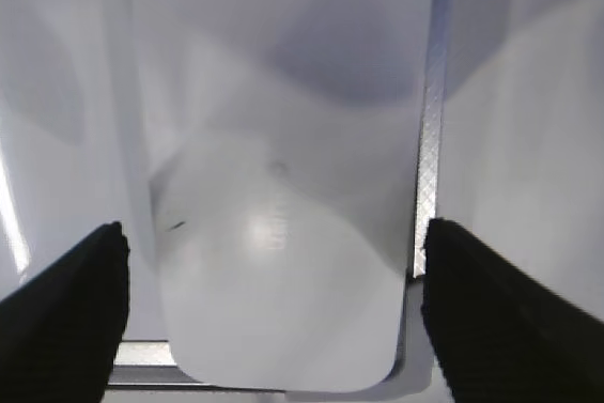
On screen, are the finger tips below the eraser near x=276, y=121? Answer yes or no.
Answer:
yes
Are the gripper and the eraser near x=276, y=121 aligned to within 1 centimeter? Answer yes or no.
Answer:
no
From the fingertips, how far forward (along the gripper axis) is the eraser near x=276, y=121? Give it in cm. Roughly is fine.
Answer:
2 centimeters
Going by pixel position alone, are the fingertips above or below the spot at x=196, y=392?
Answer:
above
